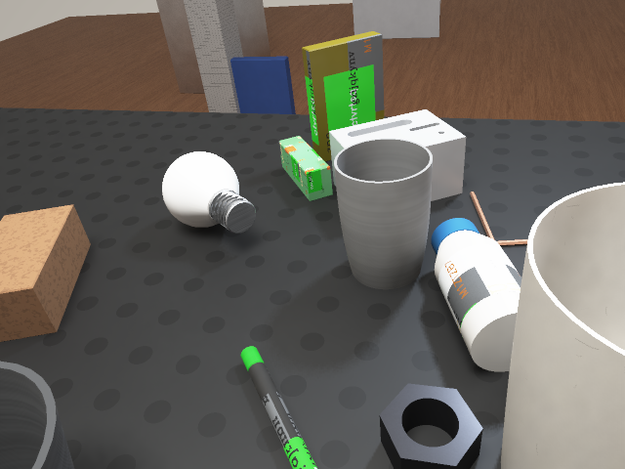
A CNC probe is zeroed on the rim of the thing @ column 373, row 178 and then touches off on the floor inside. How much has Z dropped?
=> 7.9 cm
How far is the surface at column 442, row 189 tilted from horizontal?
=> 90 degrees
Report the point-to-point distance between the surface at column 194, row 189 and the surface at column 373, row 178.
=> 13.1 cm
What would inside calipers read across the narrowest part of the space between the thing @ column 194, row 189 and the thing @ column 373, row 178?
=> 6.9 cm
